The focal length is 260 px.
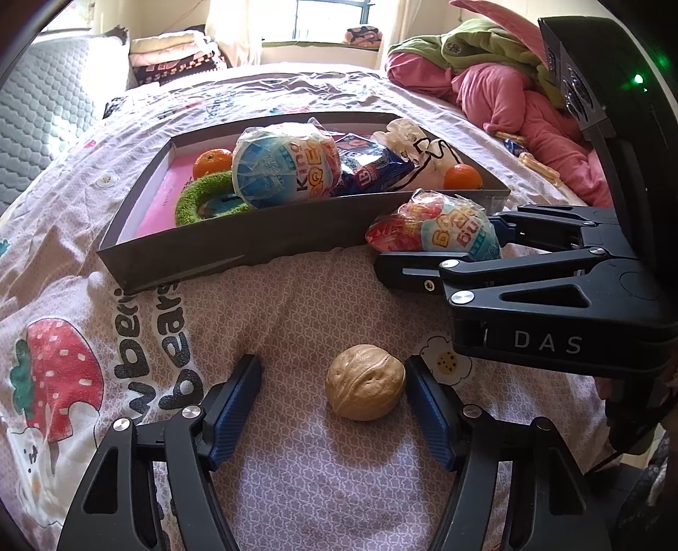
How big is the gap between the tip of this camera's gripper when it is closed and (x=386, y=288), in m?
0.047

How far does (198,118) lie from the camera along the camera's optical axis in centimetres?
34.4

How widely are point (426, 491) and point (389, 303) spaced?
0.096m

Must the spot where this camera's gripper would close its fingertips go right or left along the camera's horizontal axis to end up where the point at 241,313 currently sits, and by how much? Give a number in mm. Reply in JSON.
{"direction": "left", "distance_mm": 46}

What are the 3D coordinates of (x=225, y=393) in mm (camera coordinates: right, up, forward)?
(-39, -36, 82)

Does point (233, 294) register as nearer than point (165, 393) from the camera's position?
No

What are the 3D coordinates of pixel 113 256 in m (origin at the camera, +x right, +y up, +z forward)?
(-0.127, 0.020, 0.110)

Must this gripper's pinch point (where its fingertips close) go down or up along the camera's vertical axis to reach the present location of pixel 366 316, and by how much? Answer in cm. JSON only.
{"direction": "up", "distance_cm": 2.2}

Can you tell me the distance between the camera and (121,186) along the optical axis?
20.6 cm

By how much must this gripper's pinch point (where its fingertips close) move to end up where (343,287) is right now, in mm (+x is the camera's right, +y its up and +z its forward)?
(5, 37, 10)

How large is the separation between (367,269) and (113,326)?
0.495 ft

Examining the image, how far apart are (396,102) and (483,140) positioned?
0.235 m

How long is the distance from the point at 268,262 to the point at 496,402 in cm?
14.8

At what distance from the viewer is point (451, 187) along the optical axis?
17.4 cm

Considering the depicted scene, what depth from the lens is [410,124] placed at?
183 millimetres

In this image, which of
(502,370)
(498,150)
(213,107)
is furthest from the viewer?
(213,107)

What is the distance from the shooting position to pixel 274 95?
1.467ft

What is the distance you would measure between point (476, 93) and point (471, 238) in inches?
27.64

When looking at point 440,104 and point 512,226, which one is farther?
point 440,104

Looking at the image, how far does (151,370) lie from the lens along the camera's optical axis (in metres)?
0.101

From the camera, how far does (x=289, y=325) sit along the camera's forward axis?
12.3 cm

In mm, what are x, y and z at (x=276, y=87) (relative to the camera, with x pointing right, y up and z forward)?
(-147, 518, 505)

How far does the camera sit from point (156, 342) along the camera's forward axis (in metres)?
0.108

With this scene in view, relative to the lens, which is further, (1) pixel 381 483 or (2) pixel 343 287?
(2) pixel 343 287

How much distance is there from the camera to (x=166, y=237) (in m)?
0.116

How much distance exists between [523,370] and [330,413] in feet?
0.365

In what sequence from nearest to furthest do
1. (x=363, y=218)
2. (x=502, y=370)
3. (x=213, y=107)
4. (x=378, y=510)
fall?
(x=378, y=510)
(x=502, y=370)
(x=363, y=218)
(x=213, y=107)
